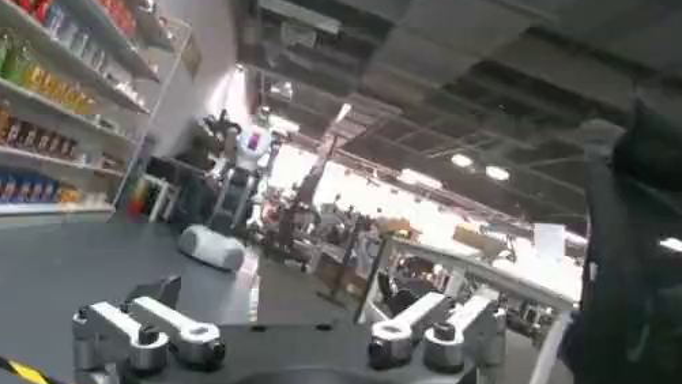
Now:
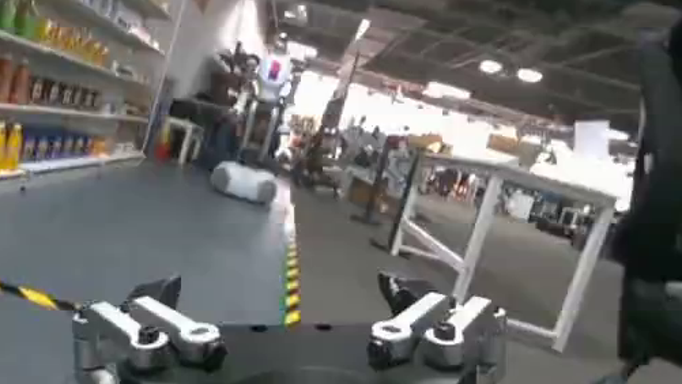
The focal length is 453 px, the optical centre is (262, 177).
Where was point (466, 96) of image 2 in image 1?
[437, 185]
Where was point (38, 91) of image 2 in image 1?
[15, 134]
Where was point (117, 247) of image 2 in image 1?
[68, 302]
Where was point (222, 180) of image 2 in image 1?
[190, 243]
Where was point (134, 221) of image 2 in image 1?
[91, 276]
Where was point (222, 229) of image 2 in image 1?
[182, 294]
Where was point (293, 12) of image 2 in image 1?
[279, 88]
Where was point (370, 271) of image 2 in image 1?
hidden
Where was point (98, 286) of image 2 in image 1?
[39, 343]
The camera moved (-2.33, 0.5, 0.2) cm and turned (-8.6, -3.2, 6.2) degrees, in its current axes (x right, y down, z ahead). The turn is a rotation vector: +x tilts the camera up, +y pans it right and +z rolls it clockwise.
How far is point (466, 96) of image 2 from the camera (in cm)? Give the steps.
Match in image 1: (437, 185)
Lens distortion: small
Corrected for the turn = (437, 185) rotated by (8.6, 3.2, -6.2) degrees = (465, 95)
Parallax in x = 465 - 466 = -1 px, too small to triangulate
Depth ≈ 763.3 cm
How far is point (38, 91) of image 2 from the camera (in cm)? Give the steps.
Match in image 1: (15, 134)
Lens distortion: small
Corrected for the turn = (15, 134) rotated by (8.6, 3.2, -6.2) degrees = (35, 92)
Parallax in x = 35 - 38 = -3 px, too small to triangulate
Depth ≈ 263.8 cm
